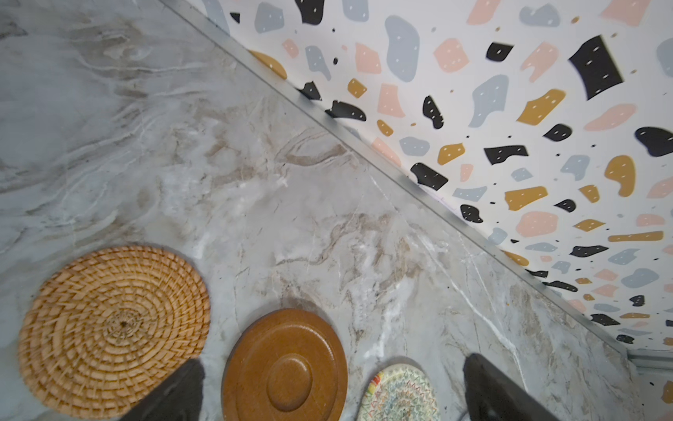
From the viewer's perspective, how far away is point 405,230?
0.346 m

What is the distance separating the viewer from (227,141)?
264 mm

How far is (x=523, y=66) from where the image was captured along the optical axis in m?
0.256

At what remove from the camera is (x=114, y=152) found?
0.214 m

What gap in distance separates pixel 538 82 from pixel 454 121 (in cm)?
8.0

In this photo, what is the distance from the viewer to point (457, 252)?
1.256ft

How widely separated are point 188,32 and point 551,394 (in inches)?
25.85

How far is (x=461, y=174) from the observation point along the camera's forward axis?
0.377m

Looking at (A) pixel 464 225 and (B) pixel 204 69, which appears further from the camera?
(A) pixel 464 225

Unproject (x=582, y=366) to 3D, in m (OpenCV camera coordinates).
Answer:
(0.431, 0.256, 0.458)

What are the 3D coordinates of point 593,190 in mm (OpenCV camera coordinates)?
(314, -23, 331)

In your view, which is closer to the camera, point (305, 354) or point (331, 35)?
point (305, 354)

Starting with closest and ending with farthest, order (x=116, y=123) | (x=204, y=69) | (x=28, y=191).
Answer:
(x=28, y=191)
(x=116, y=123)
(x=204, y=69)

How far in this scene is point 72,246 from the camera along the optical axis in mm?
184

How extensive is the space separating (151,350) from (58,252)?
0.091 m

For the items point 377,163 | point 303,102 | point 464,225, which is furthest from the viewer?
point 464,225

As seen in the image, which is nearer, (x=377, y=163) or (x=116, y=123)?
(x=116, y=123)

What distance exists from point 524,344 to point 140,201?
52.1 cm

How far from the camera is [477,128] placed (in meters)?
0.318

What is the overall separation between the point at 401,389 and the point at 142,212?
0.948 feet

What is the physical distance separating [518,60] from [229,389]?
14.27 inches

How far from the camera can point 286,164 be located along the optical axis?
0.949ft

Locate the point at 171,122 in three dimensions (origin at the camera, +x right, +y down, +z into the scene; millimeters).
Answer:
(-152, -75, 243)
